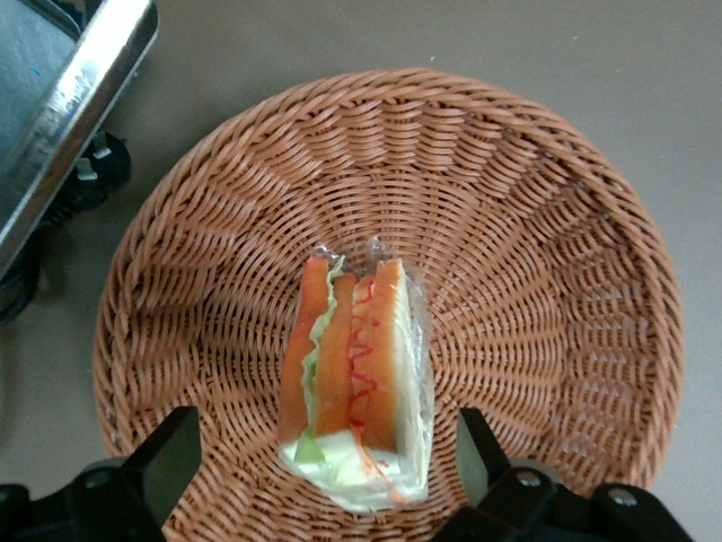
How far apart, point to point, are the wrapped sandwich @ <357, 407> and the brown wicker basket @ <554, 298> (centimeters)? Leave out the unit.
16.9
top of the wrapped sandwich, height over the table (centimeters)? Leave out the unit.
13.4
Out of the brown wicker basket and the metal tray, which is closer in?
metal tray
